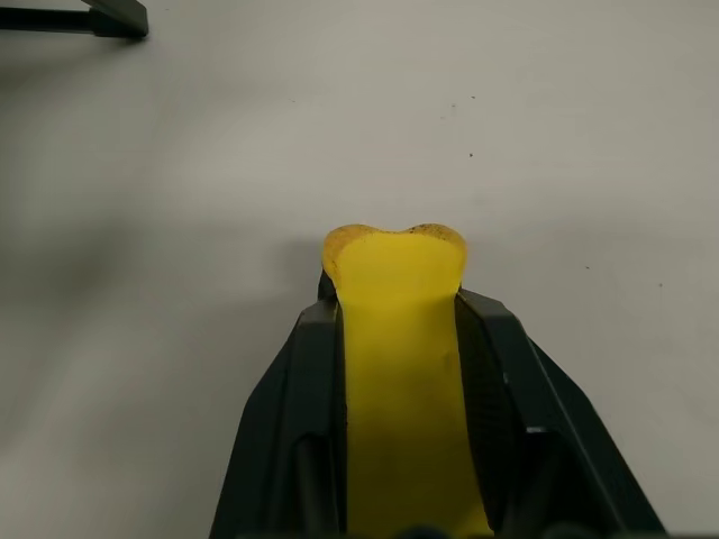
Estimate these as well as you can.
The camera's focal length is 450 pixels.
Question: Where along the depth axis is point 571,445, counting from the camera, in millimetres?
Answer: 61

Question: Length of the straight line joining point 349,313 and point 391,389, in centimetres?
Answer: 1.8

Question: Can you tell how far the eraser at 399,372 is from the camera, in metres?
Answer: 0.088

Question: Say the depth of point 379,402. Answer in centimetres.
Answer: 8.4

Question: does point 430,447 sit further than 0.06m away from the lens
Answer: Yep

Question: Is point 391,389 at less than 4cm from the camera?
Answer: Nope

